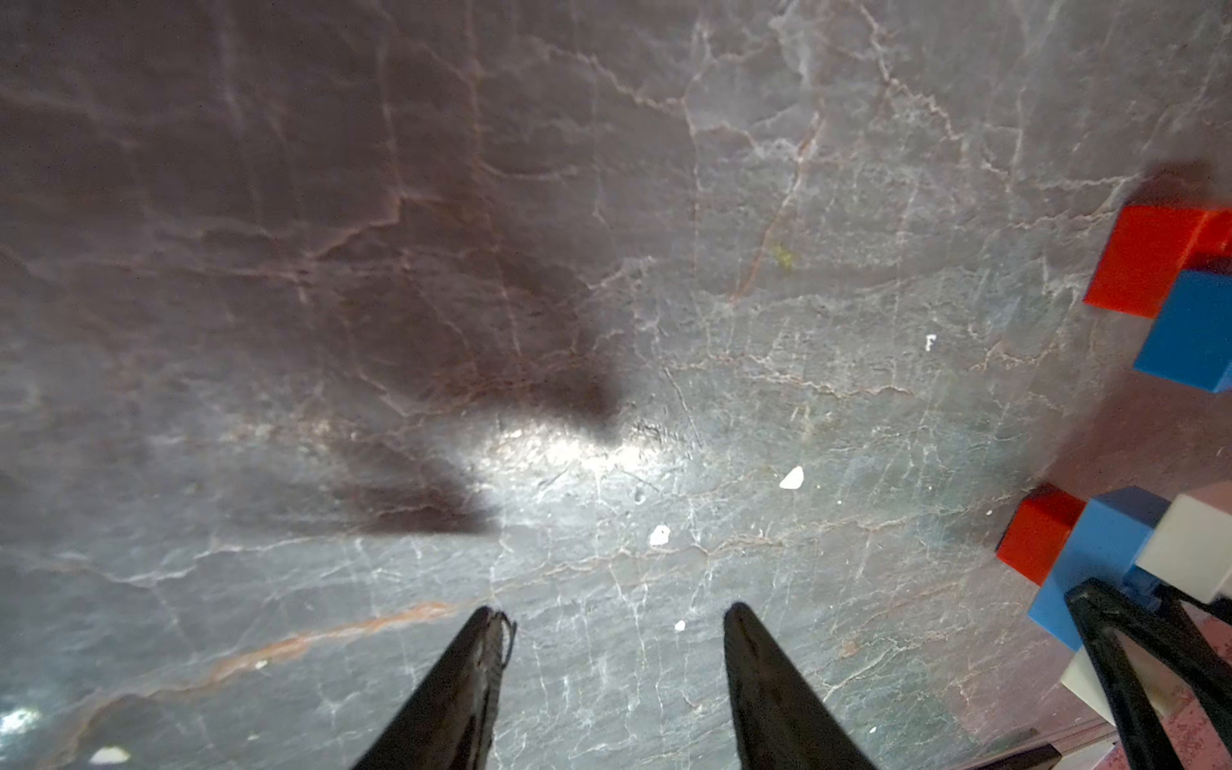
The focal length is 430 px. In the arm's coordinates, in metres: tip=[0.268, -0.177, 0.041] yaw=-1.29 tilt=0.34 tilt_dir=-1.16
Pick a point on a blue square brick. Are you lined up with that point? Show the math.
Blue square brick: at (1118, 520)
Where the gripper would land: (576, 530)
Error right in the picture ≈ 0.214 m
Error up in the picture ≈ -0.034 m (measured parallel to the ground, though from here the point appears above the landing spot)
Picture right, in the arm's axes = (cos(yaw), sin(yaw)) = (cos(-1.29), sin(-1.29)) = (0.277, -0.961)
Picture up, in the arm's axes = (-sin(yaw), cos(yaw)) = (0.961, 0.277)
Move = error right × picture right + error up × picture up = 0.214 × (0.277, -0.961) + (-0.034) × (0.961, 0.277) = (0.027, -0.215) m
New position = tip + move = (0.268, -0.177) + (0.027, -0.215) = (0.295, -0.392) m
Length of the move = √(0.027² + (-0.215)²) = 0.217 m
Lined up (within 0.02 m)? 0.217 ≥ 0.02, so no
